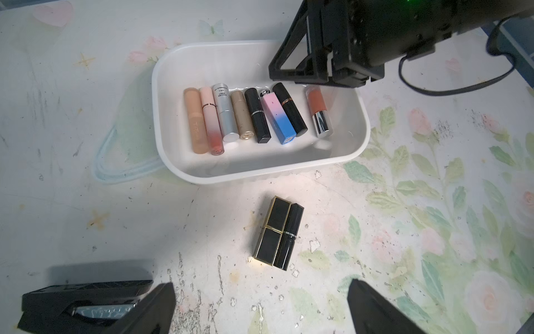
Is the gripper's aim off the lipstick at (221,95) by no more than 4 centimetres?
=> No
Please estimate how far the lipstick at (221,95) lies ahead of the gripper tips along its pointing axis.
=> The lipstick at (221,95) is 21.7 centimetres ahead.
